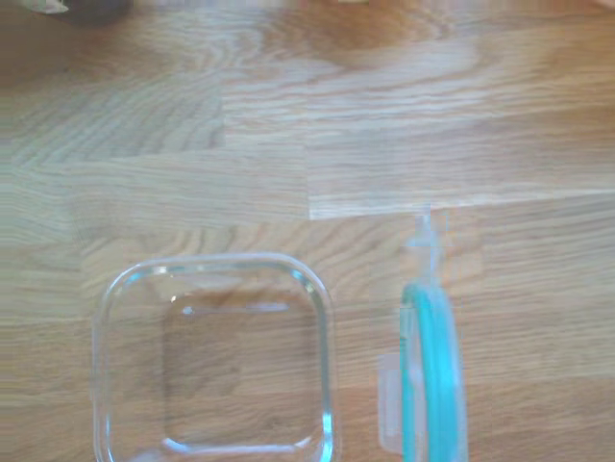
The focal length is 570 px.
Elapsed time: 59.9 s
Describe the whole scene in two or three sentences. A clear, square container with rounded corners sits open and empty on a wooden surface with visible grain. To its right is a clear lid with a teal seal, seen edge-on. Parts of other objects are just visible along the top edge of the photo.
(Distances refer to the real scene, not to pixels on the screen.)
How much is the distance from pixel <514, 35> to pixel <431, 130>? 7.5 centimeters
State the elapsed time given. 59.9 s
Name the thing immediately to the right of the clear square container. a clear lid with a teal seal
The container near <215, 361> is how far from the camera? 35.5 centimeters
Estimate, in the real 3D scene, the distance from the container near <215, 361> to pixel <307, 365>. 5.7 centimeters
